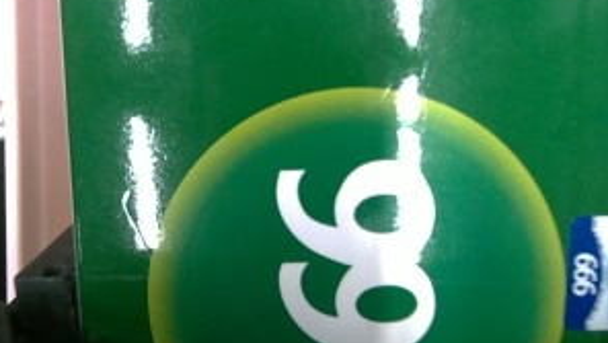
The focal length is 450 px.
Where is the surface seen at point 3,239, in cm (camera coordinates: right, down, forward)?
(-16.2, 3.6, 23.2)

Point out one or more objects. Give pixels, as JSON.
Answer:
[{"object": "small blue label", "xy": [604, 270]}, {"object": "green box", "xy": [348, 192]}]

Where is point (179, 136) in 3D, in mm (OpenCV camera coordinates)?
(-17, -5, 60)

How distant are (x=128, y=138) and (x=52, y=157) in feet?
0.209

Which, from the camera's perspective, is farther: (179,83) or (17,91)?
(17,91)

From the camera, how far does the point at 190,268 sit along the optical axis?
62mm

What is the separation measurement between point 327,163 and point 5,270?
0.831 feet

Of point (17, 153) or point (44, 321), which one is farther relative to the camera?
point (17, 153)

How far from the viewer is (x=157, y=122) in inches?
2.37

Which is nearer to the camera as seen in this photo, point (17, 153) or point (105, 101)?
point (105, 101)

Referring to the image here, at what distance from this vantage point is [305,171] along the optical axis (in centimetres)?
6.0

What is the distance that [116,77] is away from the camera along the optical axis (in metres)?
0.060

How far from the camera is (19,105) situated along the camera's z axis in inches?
4.07

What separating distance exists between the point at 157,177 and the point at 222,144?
0.034 ft

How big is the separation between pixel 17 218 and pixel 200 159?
7.1 cm

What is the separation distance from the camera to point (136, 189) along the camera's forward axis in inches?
2.42

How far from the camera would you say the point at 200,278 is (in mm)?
62

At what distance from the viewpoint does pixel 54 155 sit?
11.1cm
